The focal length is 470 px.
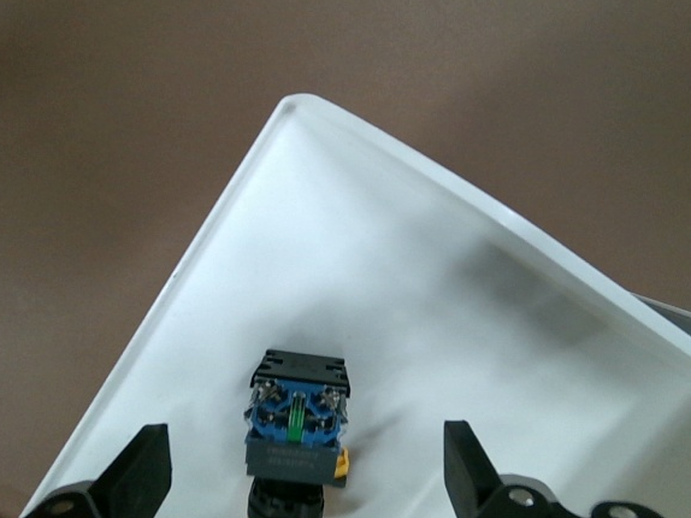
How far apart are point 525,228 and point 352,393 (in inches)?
3.87

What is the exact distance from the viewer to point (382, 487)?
0.202 m

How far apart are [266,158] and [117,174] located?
260 mm

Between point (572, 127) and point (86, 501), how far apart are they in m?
0.411

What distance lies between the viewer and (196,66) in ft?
1.196

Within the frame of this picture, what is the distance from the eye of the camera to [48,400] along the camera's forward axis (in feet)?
1.347

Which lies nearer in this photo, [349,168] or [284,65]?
[349,168]

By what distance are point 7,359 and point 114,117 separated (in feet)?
0.769

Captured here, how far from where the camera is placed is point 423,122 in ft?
1.250

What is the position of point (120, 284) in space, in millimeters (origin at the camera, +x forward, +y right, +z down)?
(395, -193, 22)

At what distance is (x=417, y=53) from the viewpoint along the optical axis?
0.371 meters

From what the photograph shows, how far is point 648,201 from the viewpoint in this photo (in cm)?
40.3

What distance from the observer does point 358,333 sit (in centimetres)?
19.0

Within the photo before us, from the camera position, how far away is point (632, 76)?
382mm

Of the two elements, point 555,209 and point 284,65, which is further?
point 555,209

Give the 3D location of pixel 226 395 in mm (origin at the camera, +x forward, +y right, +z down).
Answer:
(191, -49, 56)

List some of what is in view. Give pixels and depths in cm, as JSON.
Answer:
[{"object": "button", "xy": [301, 457], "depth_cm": 16.2}]

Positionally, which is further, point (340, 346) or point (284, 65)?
point (284, 65)
